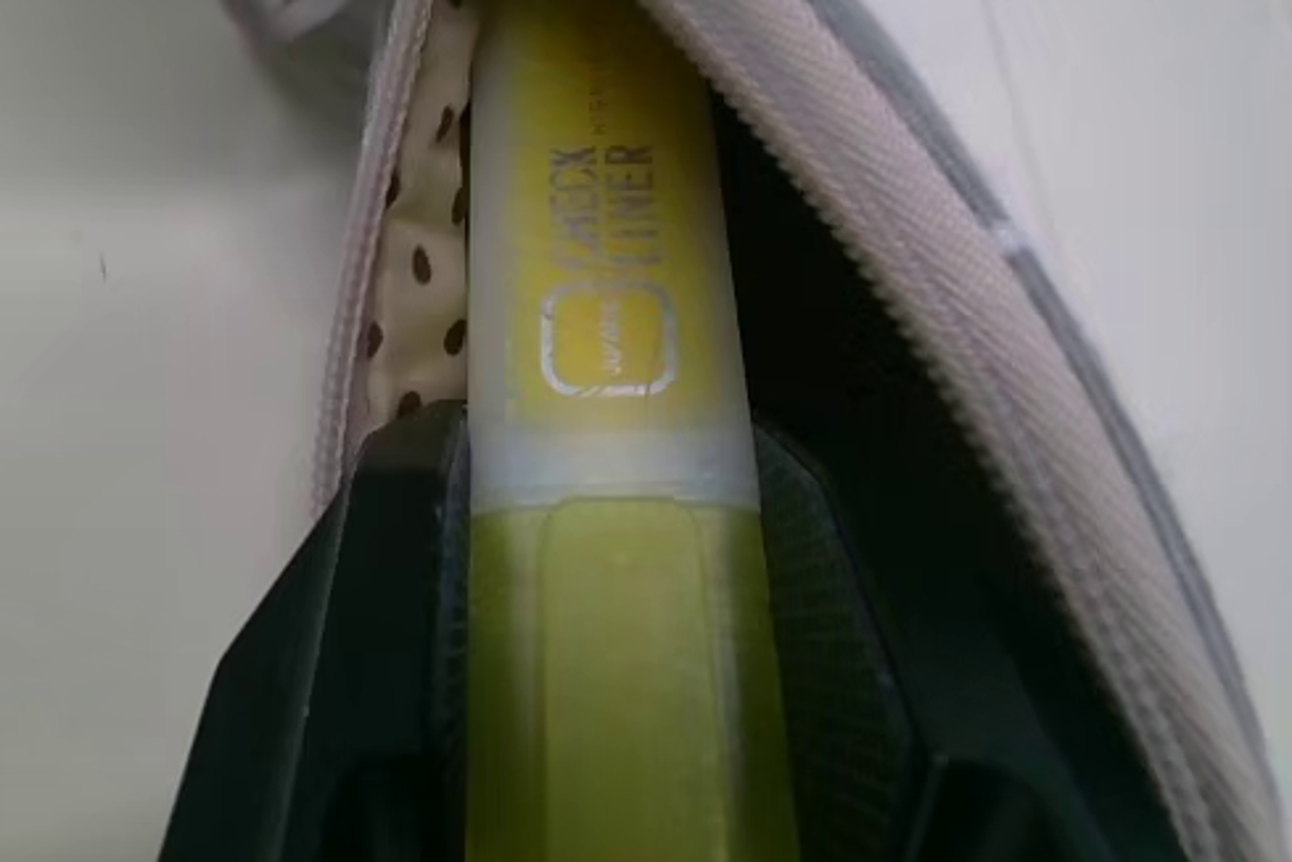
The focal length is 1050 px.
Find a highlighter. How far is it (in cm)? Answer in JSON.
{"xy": [630, 834], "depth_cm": 7.3}
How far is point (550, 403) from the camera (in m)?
0.089
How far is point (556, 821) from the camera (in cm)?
7.4
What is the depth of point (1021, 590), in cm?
6.5
